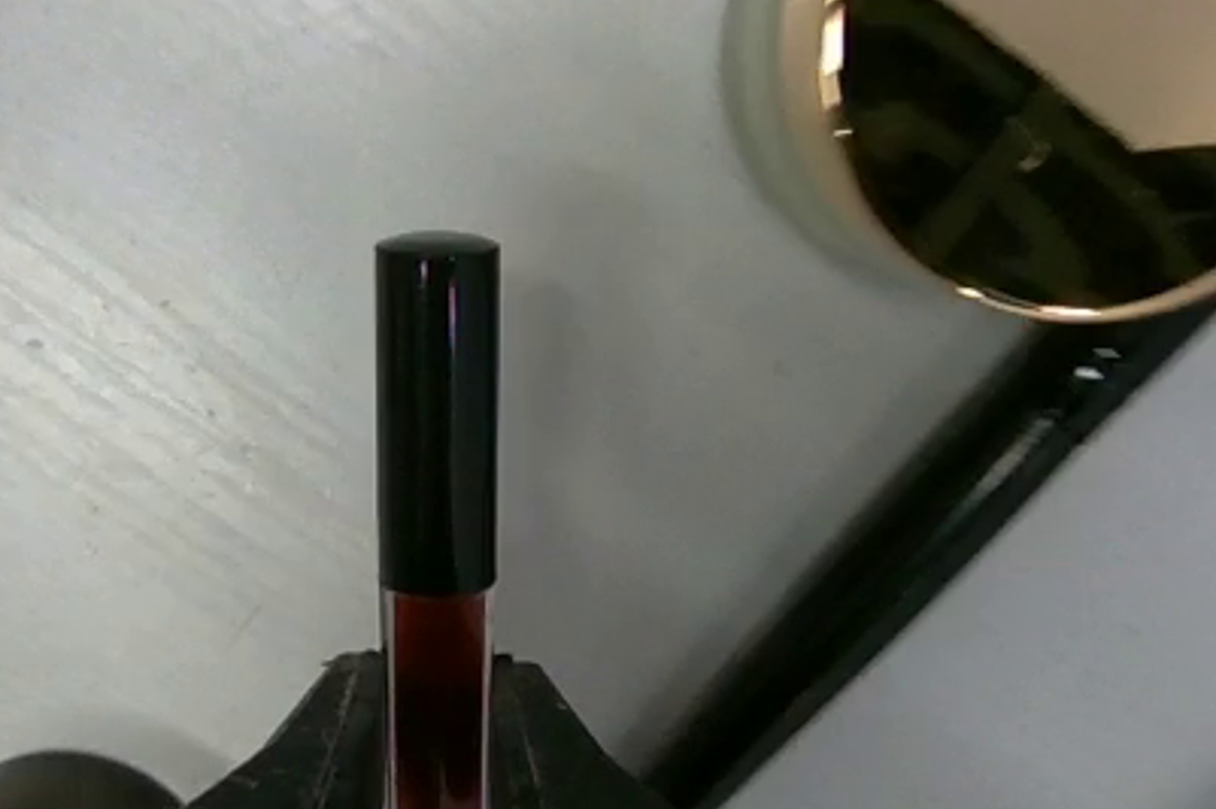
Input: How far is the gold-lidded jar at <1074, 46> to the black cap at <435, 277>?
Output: 6.3 centimeters
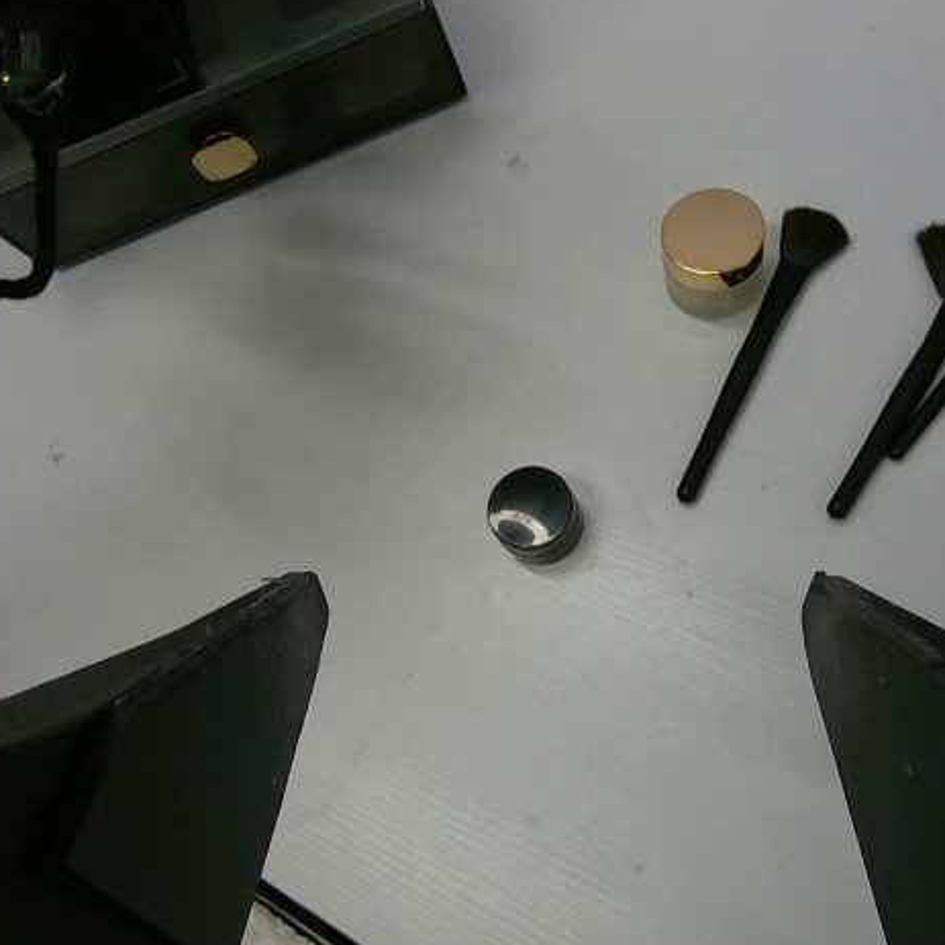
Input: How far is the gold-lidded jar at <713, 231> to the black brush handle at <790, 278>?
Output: 5.7 centimeters
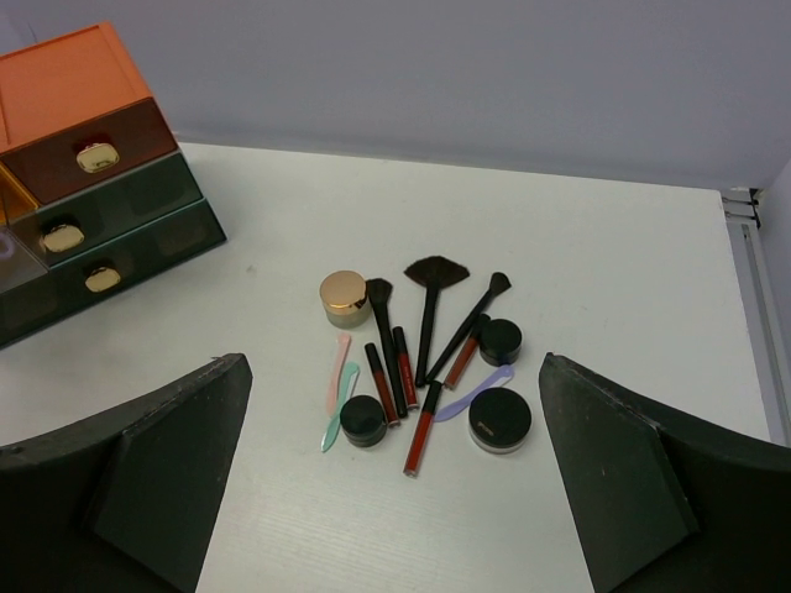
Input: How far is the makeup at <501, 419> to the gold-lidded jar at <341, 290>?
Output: 23.0 centimeters
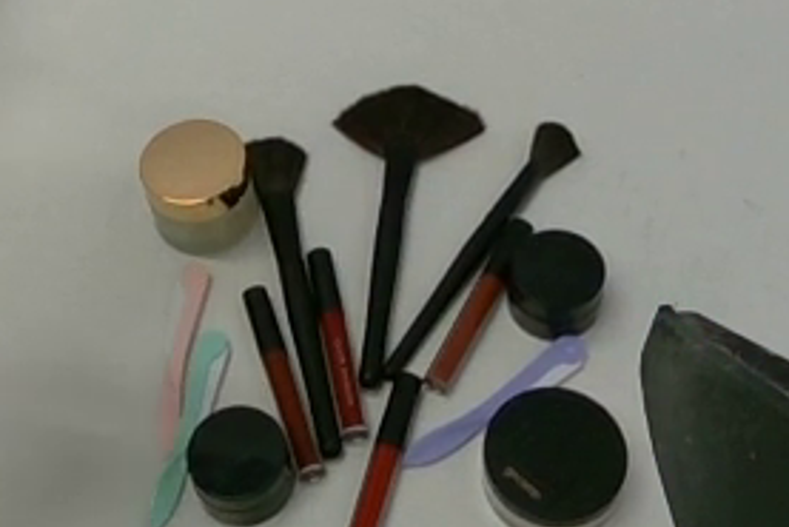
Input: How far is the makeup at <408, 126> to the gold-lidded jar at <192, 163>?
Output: 12.9 centimeters
